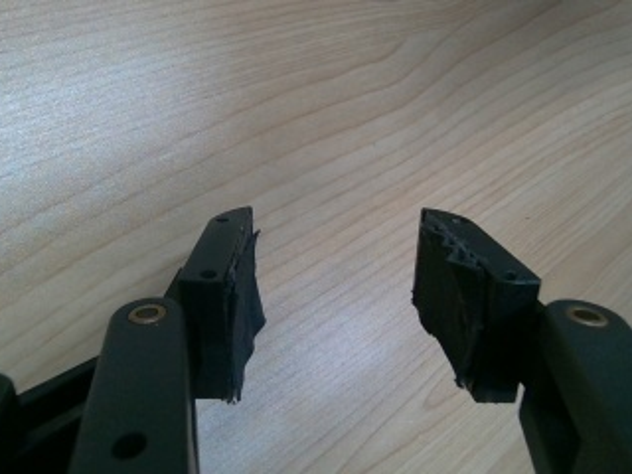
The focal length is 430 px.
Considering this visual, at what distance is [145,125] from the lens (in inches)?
4.54

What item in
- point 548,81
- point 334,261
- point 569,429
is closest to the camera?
point 569,429

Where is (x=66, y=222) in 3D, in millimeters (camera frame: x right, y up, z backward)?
(-64, 4, -106)

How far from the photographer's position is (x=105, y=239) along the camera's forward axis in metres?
0.111

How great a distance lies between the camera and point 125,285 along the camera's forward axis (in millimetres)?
113

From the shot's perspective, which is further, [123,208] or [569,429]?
[123,208]

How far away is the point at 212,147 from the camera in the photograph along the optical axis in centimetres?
12.5

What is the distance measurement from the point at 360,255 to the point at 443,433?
0.081 metres

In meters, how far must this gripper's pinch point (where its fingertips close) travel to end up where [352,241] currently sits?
0.038

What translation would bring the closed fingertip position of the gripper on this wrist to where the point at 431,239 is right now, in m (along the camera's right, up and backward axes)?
(0.020, 0.006, 0.019)

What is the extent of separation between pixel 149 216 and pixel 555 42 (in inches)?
8.08

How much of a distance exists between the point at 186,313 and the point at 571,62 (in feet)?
0.744

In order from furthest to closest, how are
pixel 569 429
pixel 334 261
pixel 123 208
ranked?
pixel 334 261, pixel 123 208, pixel 569 429

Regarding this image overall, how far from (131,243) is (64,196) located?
20 millimetres

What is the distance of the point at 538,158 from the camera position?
20.2 centimetres

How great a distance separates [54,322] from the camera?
10.4 cm

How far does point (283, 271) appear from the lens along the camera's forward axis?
137mm

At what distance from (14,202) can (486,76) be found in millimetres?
179

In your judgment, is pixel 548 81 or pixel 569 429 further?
pixel 548 81

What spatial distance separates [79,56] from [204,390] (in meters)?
0.090

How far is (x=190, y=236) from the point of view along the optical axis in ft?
0.400

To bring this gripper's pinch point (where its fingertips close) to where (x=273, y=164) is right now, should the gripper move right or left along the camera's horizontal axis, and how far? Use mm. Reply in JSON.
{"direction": "left", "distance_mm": 18}

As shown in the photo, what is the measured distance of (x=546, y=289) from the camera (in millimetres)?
204

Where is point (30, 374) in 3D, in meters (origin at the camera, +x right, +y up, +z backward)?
(-0.071, -0.034, -0.102)

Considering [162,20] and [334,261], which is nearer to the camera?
[162,20]

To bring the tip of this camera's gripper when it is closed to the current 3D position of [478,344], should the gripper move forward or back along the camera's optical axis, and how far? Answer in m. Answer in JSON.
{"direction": "back", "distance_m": 0.034}

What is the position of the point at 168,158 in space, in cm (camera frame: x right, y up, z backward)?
(-4.2, 2.2, -11.9)
